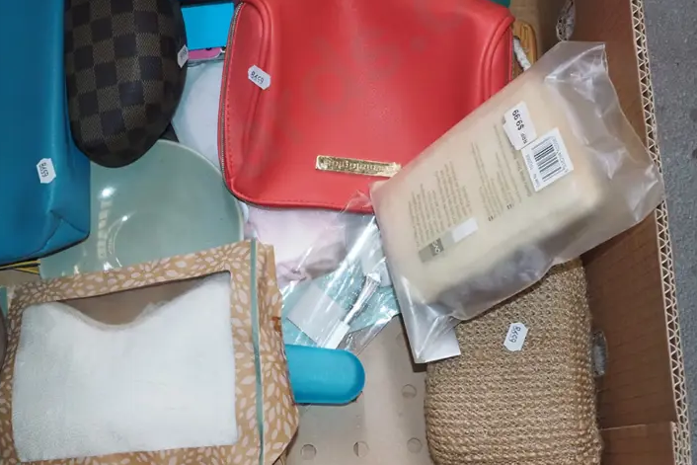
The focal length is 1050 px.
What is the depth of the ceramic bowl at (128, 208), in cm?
75.1
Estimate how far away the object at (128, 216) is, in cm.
75.1
